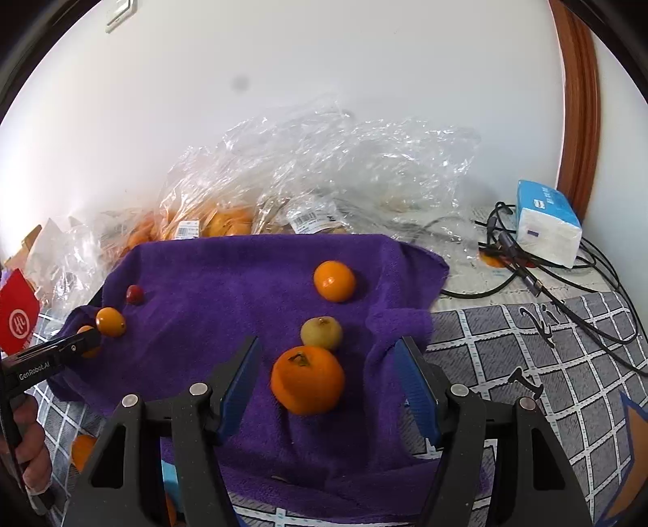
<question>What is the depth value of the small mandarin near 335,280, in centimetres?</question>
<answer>19.3cm</answer>
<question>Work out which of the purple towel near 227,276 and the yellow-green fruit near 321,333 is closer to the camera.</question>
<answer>The yellow-green fruit</answer>
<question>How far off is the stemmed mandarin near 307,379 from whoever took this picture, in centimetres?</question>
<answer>12.3cm</answer>
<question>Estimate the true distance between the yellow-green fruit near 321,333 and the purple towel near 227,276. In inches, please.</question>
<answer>5.6in</answer>
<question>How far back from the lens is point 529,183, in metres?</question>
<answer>0.271m</answer>
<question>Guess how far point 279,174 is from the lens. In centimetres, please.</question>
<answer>30.3cm</answer>
